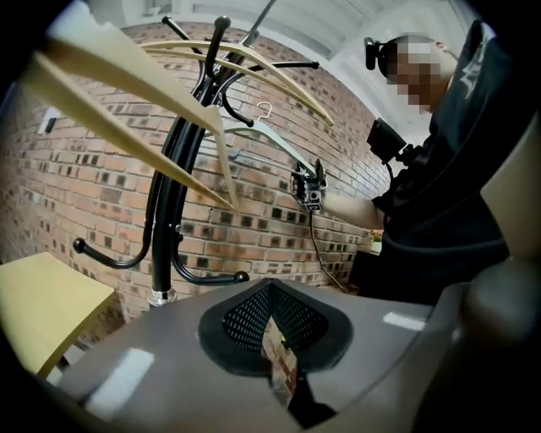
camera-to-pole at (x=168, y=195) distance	15.6 centimeters
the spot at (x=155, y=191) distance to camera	14.7 centimeters
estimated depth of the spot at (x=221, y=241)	45.2 centimeters
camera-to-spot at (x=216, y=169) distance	43.5 centimeters
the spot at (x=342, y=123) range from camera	70.3 centimeters
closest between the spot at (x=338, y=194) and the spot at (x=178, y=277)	the spot at (x=178, y=277)
